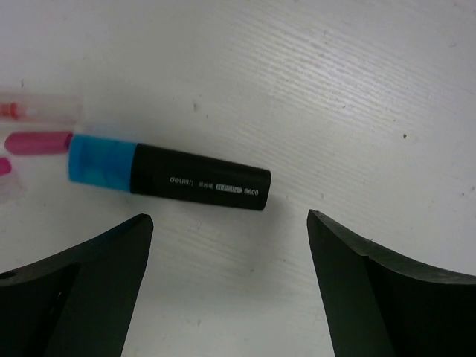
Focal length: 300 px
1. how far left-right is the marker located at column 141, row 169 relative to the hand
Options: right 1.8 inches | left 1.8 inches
left 1.8 inches
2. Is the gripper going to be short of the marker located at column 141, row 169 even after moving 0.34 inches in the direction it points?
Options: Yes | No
Yes
